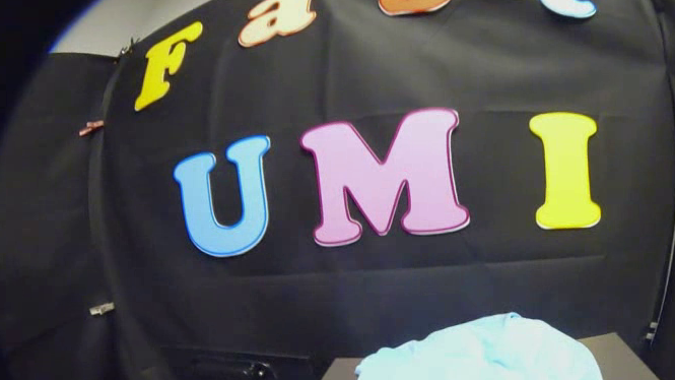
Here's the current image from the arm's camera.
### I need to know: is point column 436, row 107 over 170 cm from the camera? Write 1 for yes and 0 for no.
0

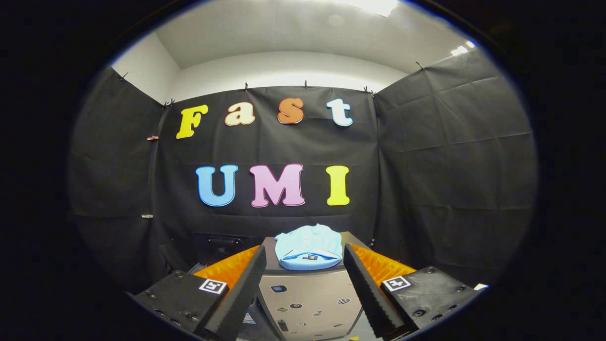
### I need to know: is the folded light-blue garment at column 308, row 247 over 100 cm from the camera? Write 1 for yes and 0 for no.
0

